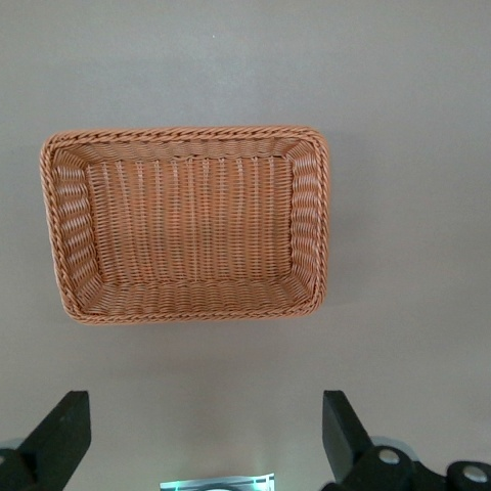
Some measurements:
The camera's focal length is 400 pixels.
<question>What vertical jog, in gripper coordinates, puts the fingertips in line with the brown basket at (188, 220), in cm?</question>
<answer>It's 6.9 cm up.</answer>
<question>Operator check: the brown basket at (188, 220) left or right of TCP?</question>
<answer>Looks like left.</answer>
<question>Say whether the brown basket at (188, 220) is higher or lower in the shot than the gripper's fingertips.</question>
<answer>The brown basket at (188, 220) is higher in the shot.</answer>
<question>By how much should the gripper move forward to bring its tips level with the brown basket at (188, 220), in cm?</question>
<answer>39.0 cm more.</answer>
